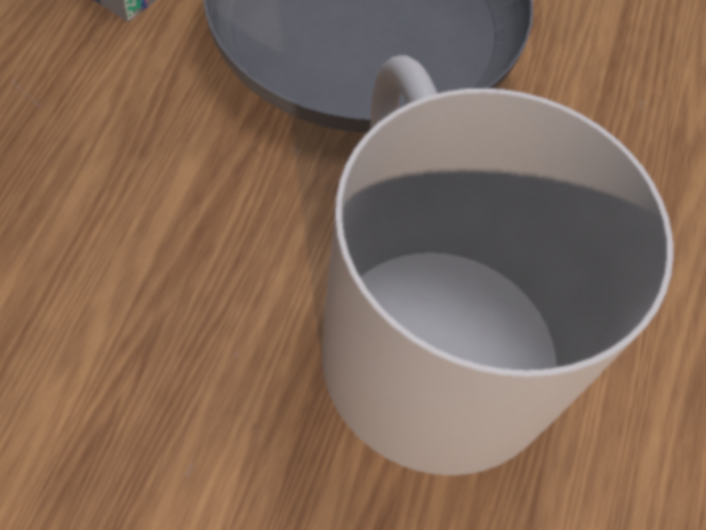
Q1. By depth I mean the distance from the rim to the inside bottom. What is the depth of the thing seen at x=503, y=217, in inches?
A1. 3.7

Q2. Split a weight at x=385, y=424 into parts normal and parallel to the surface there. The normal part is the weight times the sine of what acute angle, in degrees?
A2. 1

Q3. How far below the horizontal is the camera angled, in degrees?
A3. 61

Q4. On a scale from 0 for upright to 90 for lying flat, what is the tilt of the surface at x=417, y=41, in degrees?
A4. 90

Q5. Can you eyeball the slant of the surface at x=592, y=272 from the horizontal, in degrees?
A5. 90

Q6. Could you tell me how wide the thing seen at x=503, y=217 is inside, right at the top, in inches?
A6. 3.4

